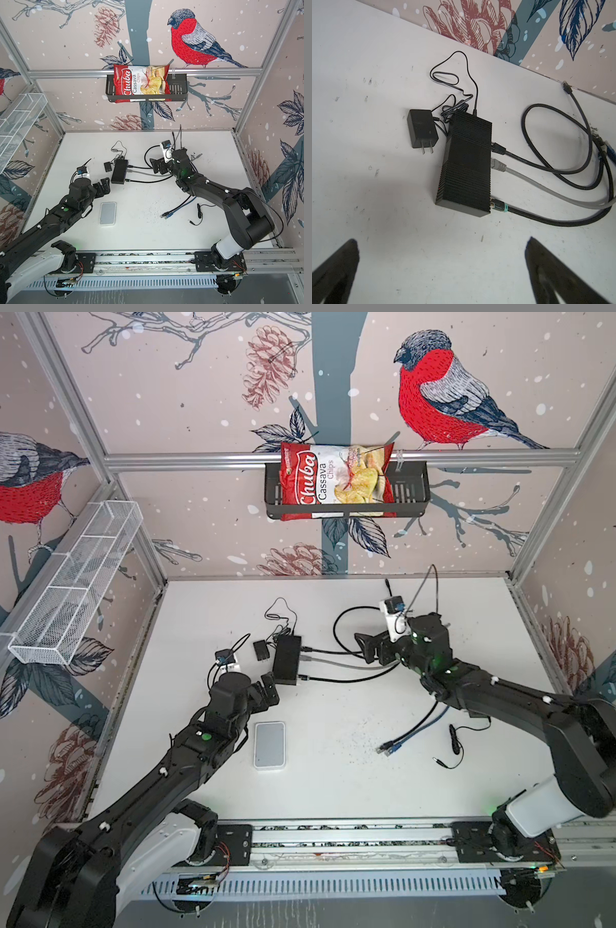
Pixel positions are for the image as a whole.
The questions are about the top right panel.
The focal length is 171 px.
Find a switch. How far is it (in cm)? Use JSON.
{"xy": [467, 162], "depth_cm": 23.6}
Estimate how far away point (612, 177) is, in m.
0.371
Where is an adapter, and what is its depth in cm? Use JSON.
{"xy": [422, 130], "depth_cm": 24.1}
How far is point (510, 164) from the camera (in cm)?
29.7
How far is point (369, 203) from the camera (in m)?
0.202
